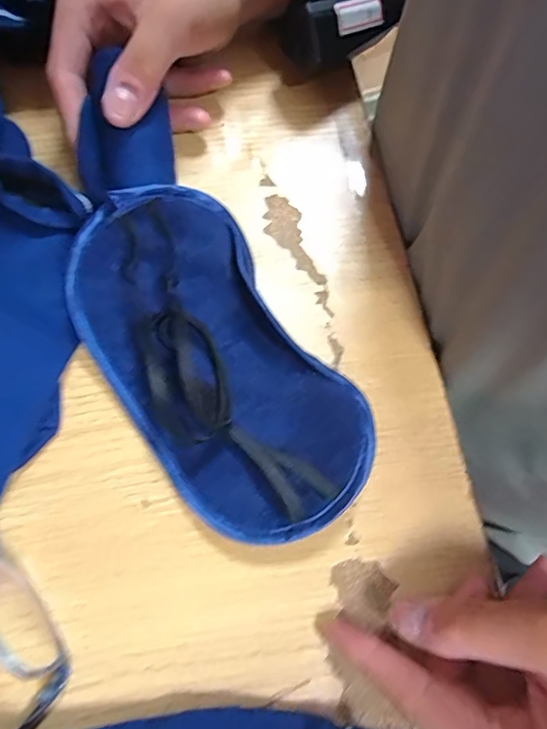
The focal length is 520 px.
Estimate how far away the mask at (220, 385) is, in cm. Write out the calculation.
Edges: (101, 202), (334, 520)
True size ≈ 18.0 cm
Size in pixels = √((334 - 101)² + (520 - 202)²) = 394 px
Depth = focal length × true size / size in pixels = 520 × 18.0 / 394 = 23.8 cm
